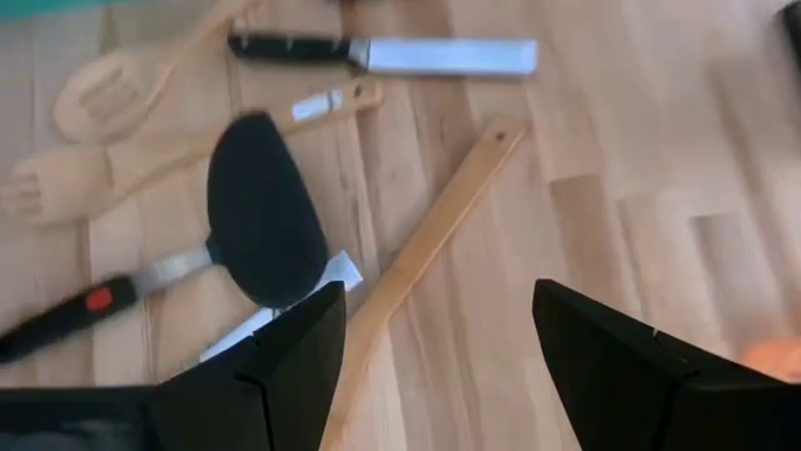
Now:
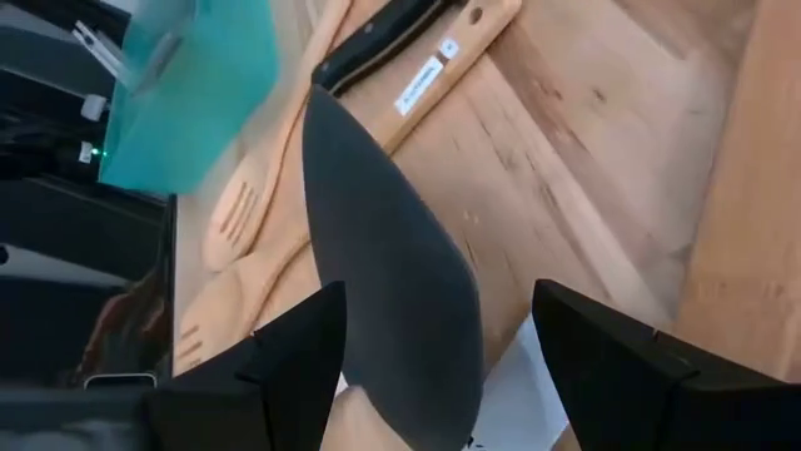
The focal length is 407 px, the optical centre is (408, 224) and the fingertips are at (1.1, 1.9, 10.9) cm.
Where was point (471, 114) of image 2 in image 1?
[334, 141]
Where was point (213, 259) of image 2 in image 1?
[68, 125]
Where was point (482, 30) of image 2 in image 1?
[358, 103]
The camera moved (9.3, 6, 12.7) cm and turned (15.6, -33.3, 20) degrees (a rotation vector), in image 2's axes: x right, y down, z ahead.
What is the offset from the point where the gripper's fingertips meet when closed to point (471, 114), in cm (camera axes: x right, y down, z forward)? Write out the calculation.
Match in image 1: (334, 141)
Lens distortion: small
Corrected for the turn = (334, 141) rotated by (-15.6, 33.3, -20) degrees = (571, 240)
Shift in y = 240 − 114 = 126 px
Pixels from centre = 240 − 224 = 16 px
Depth = (focal length × move down − pixels from centre × move ahead) ÷ shift = (407 × 6 − 16 × 12.7) ÷ 126 = (2442 − 203.2) ÷ 126 = 2238.8 ÷ 126 = 17.8 cm
Right of the camera = (x − centre x) × depth ÷ focal length = (471 − 408) × 17.8 ÷ 407 = 2.8 cm
Down from the camera = (y − centre y) × depth ÷ focal length = (114 − 224) × 17.8 ÷ 407 = -4.8 cm
From the fingertips = (right, down, depth) − fingertips = (2.8, -4.8, 17.8) − (1.1, 1.9, 10.9) = (1.7, -6.7, 6.9) cm
If I closed now, would that point be between the fingertips? no
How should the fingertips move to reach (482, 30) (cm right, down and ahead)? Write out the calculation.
Match in image 1: (358, 103)
Lens distortion: small
Corrected for the turn = (358, 103) rotated by (-15.6, 33.3, -20) degrees = (580, 195)
Shift in y = 195 − 30 = 165 px
Pixels from centre = 195 − 224 = -29 px
Depth = (focal length × move down − pixels from centre × move ahead) ÷ shift = (407 × 6 − (-29) × 12.7) ÷ 165 = (2442 − (-368.3)) ÷ 165 = 2810.3 ÷ 165 = 17.0 cm
Right of the camera = (x − centre x) × depth ÷ focal length = (482 − 408) × 17.0 ÷ 407 = 3.1 cm
Down from the camera = (y − centre y) × depth ÷ focal length = (30 − 224) × 17.0 ÷ 407 = -8.1 cm
From the fingertips = (right, down, depth) − fingertips = (3.1, -8.1, 17.0) − (1.1, 1.9, 10.9) = (2.0, -10.0, 6.1) cm
If I closed now, would that point be between the fingertips? no
